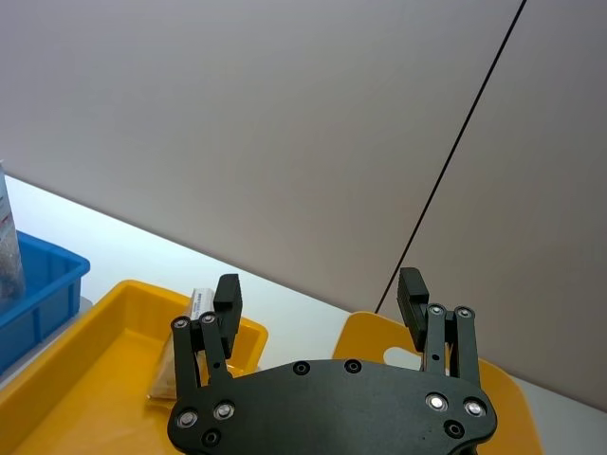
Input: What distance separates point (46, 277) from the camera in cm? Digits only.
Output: 42.3
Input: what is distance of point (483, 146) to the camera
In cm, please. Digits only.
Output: 46.3
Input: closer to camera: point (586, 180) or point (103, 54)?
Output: point (586, 180)
